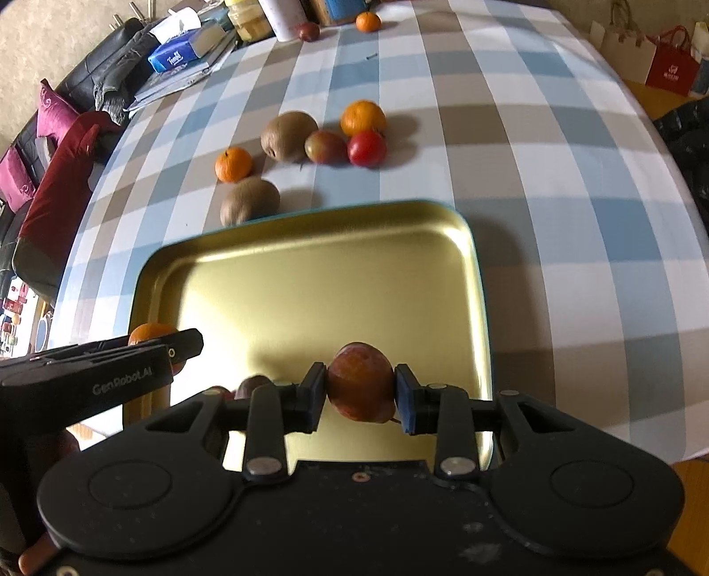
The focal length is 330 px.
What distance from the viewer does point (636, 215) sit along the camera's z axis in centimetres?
22.1

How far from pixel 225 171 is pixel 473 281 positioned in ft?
0.890

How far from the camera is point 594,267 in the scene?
21.9 centimetres

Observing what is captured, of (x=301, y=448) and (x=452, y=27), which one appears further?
(x=452, y=27)

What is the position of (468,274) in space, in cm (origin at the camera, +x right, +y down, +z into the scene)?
(7.9, -1.3, 23.9)

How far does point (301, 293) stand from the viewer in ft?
0.884

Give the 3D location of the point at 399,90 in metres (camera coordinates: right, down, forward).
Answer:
(0.043, -0.235, 0.337)

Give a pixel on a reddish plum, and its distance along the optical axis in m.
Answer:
(361, 380), 0.126 m

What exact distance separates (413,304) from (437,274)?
0.097 ft

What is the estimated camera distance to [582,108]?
10.76 inches

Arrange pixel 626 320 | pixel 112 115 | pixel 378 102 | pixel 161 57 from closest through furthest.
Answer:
pixel 626 320 → pixel 378 102 → pixel 161 57 → pixel 112 115

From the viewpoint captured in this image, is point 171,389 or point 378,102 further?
point 378,102

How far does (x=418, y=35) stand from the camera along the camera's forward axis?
380 millimetres

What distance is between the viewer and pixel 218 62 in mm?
503

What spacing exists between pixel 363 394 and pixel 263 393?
0.159 feet

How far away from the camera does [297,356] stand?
25.2cm

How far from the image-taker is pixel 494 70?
1.050 feet

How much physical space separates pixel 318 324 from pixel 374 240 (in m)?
0.082
